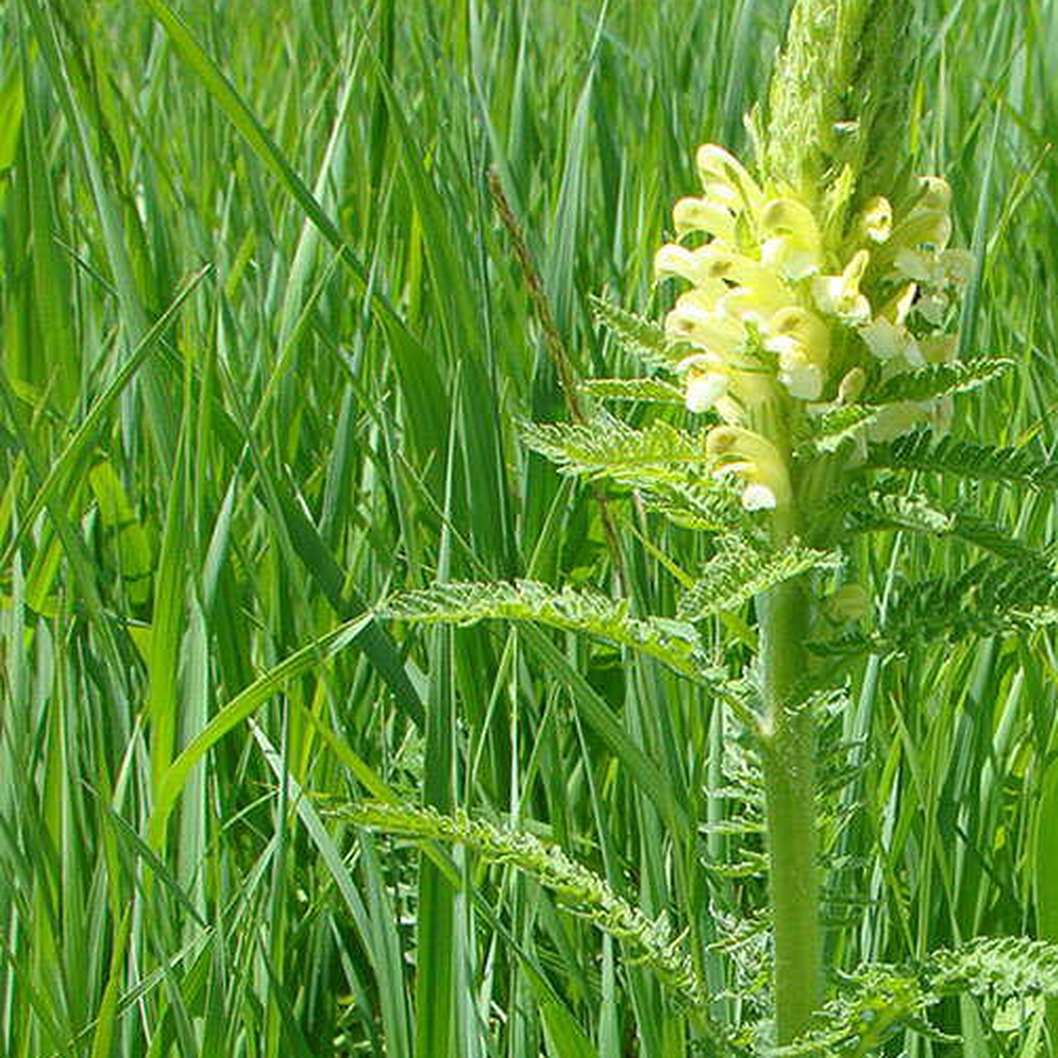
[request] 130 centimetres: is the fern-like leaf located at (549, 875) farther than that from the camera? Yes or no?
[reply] no
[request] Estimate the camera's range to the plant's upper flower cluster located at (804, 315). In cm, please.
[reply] The depth is 59.3 centimetres.
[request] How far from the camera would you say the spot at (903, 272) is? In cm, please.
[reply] Roughly 60.0 centimetres from the viewpoint.
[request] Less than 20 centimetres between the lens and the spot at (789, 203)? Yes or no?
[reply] no
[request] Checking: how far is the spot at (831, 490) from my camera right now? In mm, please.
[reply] Its depth is about 614 millimetres.
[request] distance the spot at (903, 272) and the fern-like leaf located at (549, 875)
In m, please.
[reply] Around 0.157 metres, point to point.
